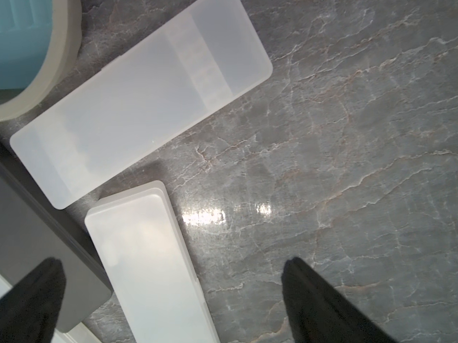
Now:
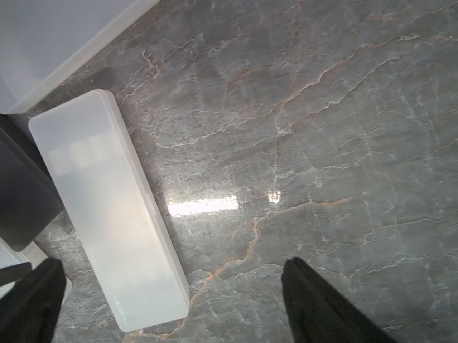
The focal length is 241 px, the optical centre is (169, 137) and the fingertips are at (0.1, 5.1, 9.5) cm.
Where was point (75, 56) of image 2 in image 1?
[134, 159]
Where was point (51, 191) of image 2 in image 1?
[101, 277]
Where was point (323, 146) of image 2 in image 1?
[358, 239]
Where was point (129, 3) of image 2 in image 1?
[195, 117]
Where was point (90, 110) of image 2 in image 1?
[148, 206]
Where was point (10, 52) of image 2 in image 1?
[70, 151]
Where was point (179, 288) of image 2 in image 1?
out of view
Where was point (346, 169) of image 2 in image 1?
[376, 259]
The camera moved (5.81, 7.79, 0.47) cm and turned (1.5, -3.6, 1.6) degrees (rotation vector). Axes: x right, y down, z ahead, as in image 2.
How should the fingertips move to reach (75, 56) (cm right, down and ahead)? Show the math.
Same point in image 1: (134, 159)
Lens distortion: small
With the camera's turn undone = (134, 159) rotated by (-1.5, 3.6, -1.6) degrees = (150, 166)
Parallax in y = 166 - 56 = 110 px
Pixels from centre = 166 - 137 = 29 px
Depth = (focal length * move down - pixels from centre * move ahead) / parallax = (241 * 7.79 - 29 * 0.47) / 110 = (1877.39 - 13.63) / 110 = 1863.76 / 110 = 16.9 cm
Right of the camera: about -6.6 cm
Down from the camera: about -5.3 cm
From the fingertips = (right, down, depth) - fingertips = (-6.6, -5.3, 16.9) - (0.1, 5.1, 9.5) = (-6.7, -10.4, 7.4) cm
Between the fingers? no
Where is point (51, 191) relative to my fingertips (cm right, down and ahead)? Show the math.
Same point in image 1: (101, 277)
Lens distortion: small
With the camera's turn undone = (101, 277) rotated by (-1.5, 3.6, -1.6) degrees = (120, 285)
Parallax in y = 285 - 191 = 94 px
Pixels from centre = 285 - 137 = 148 px
Depth = (focal length * move down - pixels from centre * move ahead) / parallax = (241 * 7.79 - 148 * 0.47) / 94 = (1877.39 - 69.56) / 94 = 1807.83 / 94 = 19.2 cm
Right of the camera: about -9.4 cm
Down from the camera: about 4.0 cm
From the fingertips = (right, down, depth) - fingertips = (-9.4, 4.0, 19.2) - (0.1, 5.1, 9.5) = (-9.5, -1.1, 9.7) cm
Between the fingers? no
